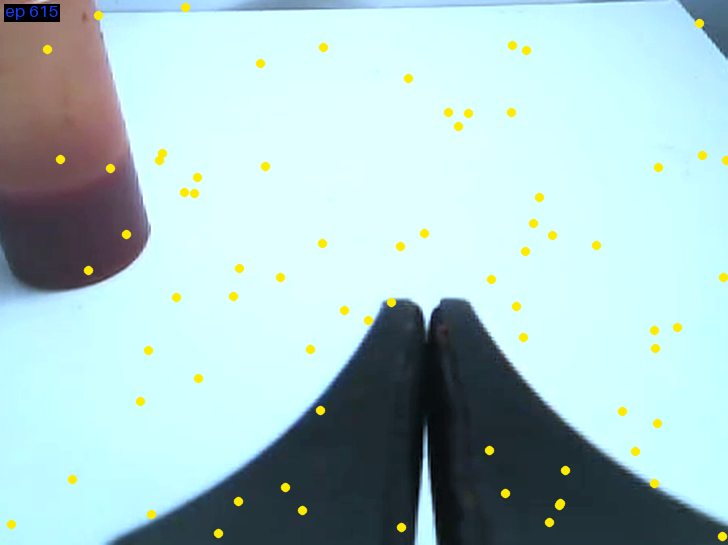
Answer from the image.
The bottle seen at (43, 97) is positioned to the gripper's left.
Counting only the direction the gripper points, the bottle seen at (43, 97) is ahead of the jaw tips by two hundred forty-seven millimetres.
